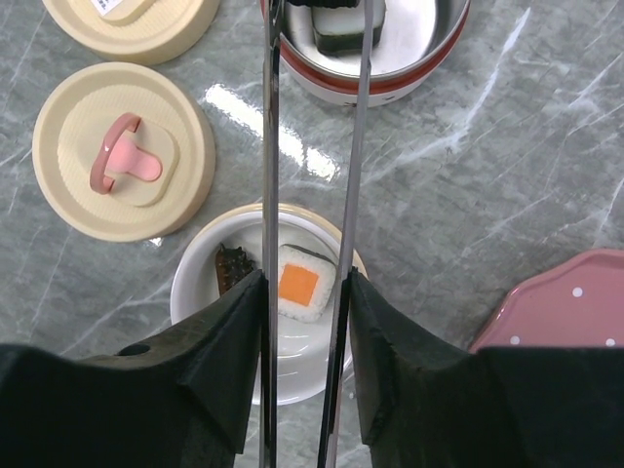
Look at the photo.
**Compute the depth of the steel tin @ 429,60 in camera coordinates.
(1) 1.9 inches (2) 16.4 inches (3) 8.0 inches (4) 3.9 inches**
3

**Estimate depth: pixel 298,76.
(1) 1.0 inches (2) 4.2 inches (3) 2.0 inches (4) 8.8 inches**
4

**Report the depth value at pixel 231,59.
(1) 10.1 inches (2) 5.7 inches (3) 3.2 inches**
1

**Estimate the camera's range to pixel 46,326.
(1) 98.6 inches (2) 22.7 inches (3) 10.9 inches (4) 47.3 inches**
3

